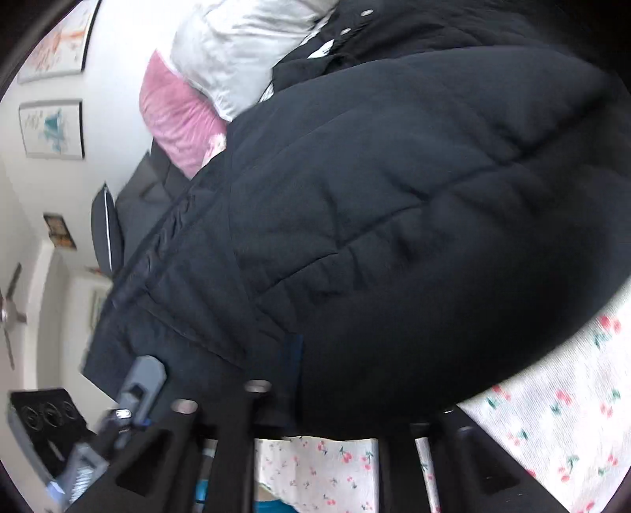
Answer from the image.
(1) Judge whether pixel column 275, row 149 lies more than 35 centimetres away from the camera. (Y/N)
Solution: N
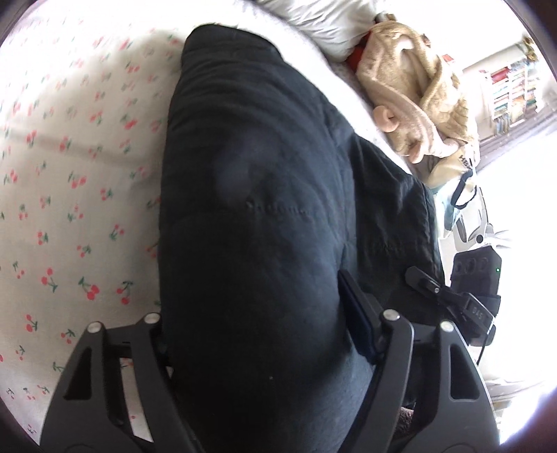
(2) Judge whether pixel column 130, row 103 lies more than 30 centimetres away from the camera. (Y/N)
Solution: N
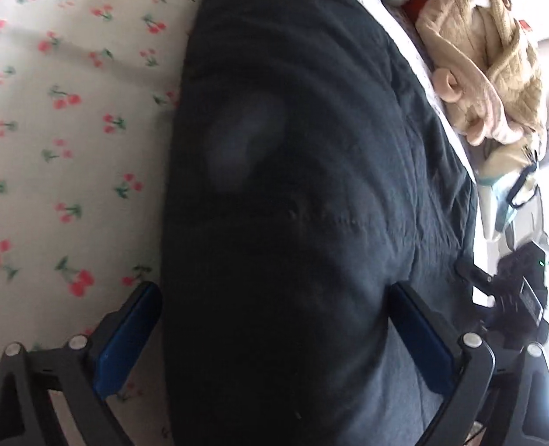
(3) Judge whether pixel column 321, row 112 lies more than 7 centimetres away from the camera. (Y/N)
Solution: Y
